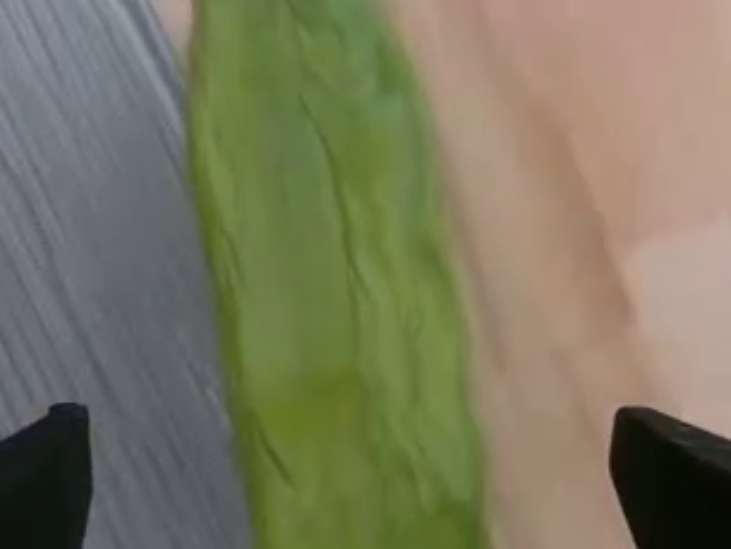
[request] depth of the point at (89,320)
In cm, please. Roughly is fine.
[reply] 14 centimetres
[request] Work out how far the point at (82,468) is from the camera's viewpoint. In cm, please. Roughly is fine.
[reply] 10 centimetres
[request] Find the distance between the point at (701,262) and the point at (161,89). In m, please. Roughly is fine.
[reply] 0.10 metres
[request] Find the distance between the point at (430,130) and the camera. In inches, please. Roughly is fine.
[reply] 6 inches
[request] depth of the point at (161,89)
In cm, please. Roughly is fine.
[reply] 15 centimetres
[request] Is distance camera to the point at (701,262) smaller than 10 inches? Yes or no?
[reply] yes
